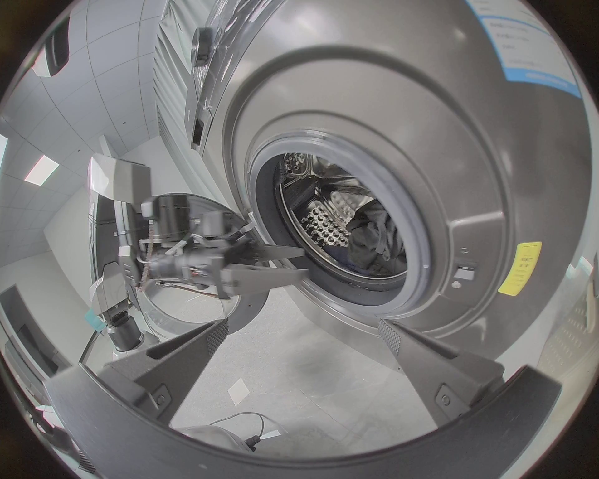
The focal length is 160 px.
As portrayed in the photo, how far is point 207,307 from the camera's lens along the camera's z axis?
0.42 meters

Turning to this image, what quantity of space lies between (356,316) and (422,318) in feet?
0.54

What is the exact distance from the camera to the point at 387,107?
79 mm

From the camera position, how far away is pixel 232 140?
0.23 metres

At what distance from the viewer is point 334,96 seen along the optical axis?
0.10 metres

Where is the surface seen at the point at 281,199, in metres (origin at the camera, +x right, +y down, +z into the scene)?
(-0.041, -0.091, 0.368)

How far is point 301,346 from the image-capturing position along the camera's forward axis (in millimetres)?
578

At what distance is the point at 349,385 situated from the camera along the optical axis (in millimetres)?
384

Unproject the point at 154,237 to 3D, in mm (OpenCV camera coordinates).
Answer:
(-195, -2, 173)

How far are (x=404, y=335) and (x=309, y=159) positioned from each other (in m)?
0.54

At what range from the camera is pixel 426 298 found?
5.98 inches

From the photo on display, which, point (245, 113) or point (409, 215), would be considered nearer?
point (409, 215)

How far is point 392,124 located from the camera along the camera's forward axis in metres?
0.09

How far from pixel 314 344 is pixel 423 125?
69.1 cm

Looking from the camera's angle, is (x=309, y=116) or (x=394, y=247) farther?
(x=394, y=247)

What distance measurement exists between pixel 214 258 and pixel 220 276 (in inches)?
0.75

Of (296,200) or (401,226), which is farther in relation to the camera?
(296,200)

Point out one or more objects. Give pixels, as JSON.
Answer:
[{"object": "yellow sticker", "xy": [519, 268]}]
